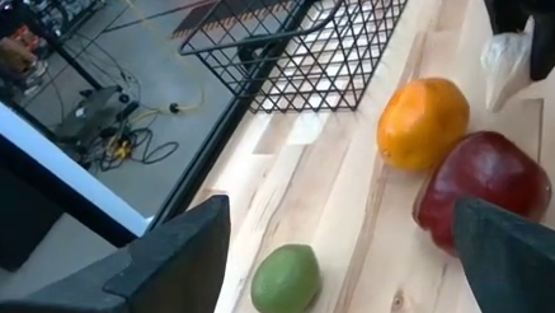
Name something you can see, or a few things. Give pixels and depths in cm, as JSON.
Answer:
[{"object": "garlic bulb", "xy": [506, 68], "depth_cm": 29.0}]

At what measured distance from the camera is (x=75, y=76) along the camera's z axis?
393.2 centimetres

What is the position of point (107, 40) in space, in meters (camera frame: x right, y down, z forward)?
(-1.934, -1.329, 4.765)

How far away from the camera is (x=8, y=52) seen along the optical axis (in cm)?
348.0

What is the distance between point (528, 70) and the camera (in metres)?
0.290

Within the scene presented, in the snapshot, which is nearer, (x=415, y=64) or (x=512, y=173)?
(x=512, y=173)

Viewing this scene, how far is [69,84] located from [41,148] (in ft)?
8.388

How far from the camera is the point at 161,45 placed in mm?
3770

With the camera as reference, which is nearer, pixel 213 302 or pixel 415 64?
pixel 213 302

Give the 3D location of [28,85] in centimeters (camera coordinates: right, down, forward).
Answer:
(-222.2, -63.5, 379.4)

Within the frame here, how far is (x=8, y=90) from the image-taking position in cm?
336.2

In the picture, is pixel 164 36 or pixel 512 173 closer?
pixel 512 173

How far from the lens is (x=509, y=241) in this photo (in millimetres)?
78

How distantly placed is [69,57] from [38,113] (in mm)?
754

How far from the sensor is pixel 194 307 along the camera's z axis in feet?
0.278

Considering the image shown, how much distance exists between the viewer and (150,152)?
253.0 centimetres

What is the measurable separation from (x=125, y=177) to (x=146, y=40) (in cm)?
208.7

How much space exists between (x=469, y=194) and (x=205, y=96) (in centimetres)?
251.8
